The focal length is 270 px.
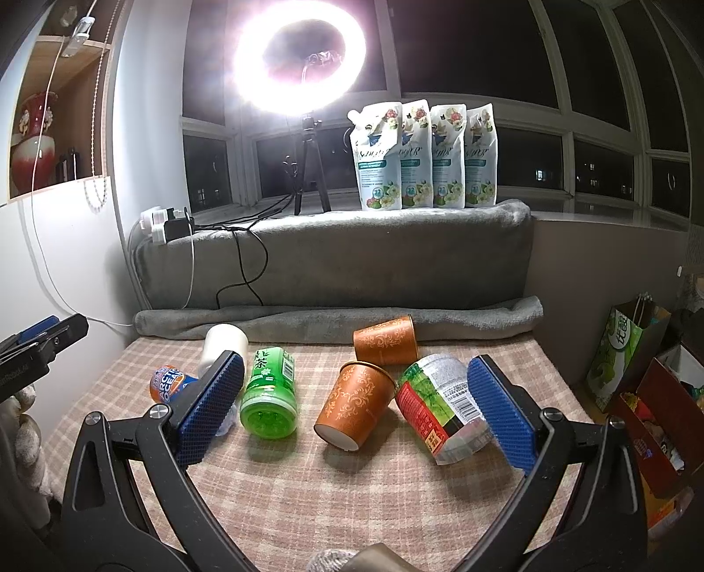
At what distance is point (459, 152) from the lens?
0.457 meters

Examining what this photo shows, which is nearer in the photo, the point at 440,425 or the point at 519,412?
the point at 519,412

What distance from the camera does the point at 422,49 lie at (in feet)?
2.873

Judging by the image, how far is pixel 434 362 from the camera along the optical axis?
0.251 meters

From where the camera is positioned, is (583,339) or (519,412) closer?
(519,412)

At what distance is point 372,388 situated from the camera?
0.865 ft

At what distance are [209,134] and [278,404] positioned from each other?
3.429 feet

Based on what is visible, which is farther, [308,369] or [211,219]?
[211,219]

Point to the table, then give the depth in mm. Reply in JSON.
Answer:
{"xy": [352, 497], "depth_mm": 190}

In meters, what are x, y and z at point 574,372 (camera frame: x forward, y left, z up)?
(0.483, -0.561, -0.239)

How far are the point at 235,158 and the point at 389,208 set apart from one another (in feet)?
3.013

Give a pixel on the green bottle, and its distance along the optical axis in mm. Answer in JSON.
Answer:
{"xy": [269, 405], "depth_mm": 246}

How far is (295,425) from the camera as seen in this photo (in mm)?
261

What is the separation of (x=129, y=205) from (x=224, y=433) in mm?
602

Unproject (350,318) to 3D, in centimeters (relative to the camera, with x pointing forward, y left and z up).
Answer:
(43.1, 0.4, -6.5)

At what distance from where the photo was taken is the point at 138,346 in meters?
0.443

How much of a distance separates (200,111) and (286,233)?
0.830m

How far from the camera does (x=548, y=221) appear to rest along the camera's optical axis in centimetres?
37.6

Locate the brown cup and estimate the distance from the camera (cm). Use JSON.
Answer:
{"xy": [354, 405], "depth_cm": 24.6}

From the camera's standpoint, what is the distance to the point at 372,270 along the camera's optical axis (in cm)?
43.9
